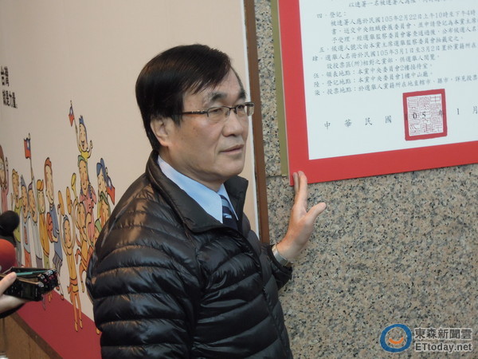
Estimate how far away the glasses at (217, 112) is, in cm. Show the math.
Endpoints: (182, 115), (254, 104)
Actual span ≈ 13.5 cm
Span in pixels = √((254 − 182)² + (115 − 104)²) = 73 px
Focal length ≈ 1370 px
Depth = focal length × actual span ÷ span in pixels = 1370 × 13.5 ÷ 73 = 253.4 cm
